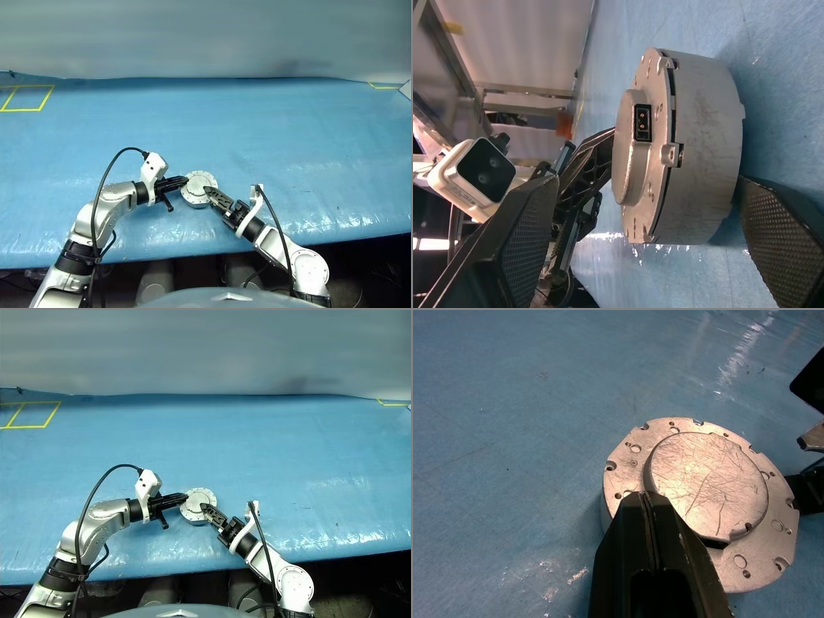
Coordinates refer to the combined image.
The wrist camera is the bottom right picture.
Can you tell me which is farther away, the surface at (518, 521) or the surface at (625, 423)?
I think the surface at (625, 423).

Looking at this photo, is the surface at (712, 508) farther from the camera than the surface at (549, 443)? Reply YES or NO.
NO

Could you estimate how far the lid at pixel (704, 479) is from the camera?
The depth is 4.3 inches.

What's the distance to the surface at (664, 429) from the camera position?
The camera is 5.2 inches from the surface at (664, 429).

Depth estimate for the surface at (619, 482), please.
The camera is 4.3 inches from the surface at (619, 482).

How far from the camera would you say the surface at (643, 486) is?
Estimated at 4.3 inches.

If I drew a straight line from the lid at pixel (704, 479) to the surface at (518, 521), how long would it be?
Looks like 3.7 inches.

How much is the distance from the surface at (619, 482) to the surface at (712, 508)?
They're about 1.5 inches apart.

